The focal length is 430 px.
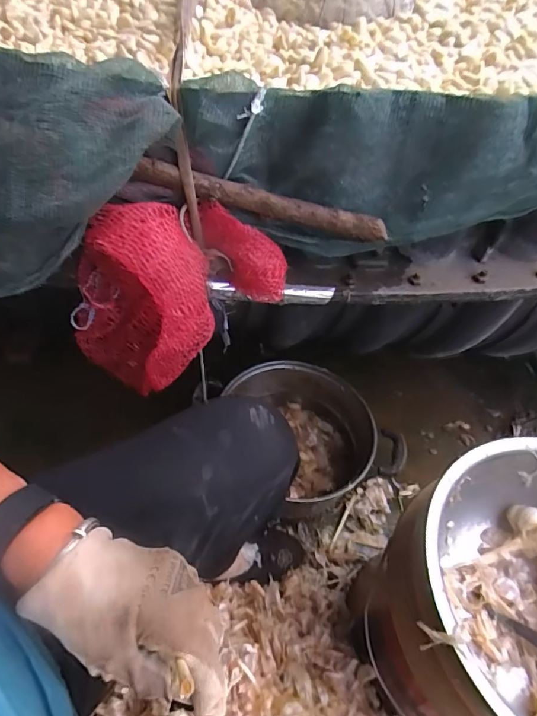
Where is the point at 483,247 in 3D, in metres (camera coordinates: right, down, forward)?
(0.267, -0.139, 0.584)

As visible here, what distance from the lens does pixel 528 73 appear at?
0.683 metres

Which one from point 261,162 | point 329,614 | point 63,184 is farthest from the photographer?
point 329,614

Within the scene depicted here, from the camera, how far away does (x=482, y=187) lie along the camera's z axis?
1.588 feet

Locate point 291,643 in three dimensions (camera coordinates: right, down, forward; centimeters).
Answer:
(2.8, 39.8, 59.7)

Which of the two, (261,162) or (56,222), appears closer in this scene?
(56,222)

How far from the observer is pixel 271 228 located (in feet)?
1.587

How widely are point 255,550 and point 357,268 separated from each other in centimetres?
46.9

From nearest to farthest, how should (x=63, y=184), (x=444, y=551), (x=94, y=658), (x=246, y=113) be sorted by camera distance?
(x=94, y=658) → (x=63, y=184) → (x=246, y=113) → (x=444, y=551)

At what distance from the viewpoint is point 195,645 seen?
0.240 m

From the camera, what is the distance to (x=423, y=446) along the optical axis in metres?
0.947

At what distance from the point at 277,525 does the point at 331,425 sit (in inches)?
8.63

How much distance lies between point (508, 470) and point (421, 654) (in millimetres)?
231

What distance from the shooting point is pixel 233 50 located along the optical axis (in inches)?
27.58

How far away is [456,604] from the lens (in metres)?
0.497

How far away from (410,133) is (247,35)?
0.444m

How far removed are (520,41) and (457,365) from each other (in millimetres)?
714

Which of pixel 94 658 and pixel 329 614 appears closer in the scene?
pixel 94 658

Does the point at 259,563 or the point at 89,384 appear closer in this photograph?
the point at 259,563

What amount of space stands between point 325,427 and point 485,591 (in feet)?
1.343

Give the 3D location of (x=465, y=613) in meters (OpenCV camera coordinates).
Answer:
(0.212, 0.281, 0.493)

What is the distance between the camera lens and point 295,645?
1.954ft

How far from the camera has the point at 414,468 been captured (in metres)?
0.916
